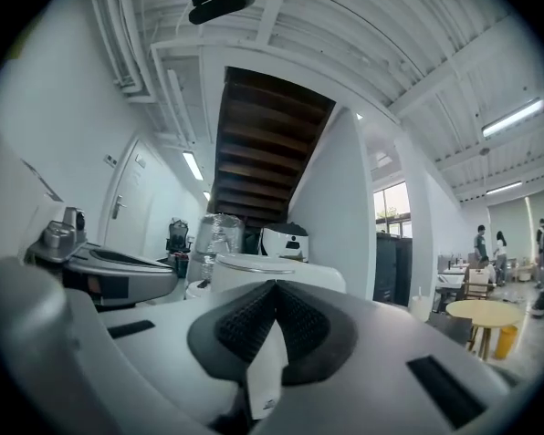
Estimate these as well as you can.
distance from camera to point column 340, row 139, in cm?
138 centimetres
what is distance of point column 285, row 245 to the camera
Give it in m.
1.48 metres
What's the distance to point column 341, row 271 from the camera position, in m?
1.13 metres
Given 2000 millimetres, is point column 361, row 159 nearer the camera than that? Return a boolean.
true
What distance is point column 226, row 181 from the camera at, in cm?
216 centimetres
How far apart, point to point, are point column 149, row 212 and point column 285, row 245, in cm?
289 centimetres
